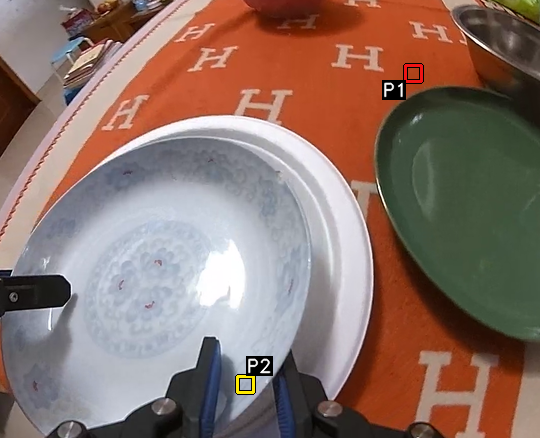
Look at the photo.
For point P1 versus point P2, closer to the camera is point P2.
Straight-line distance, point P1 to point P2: 26.5cm.
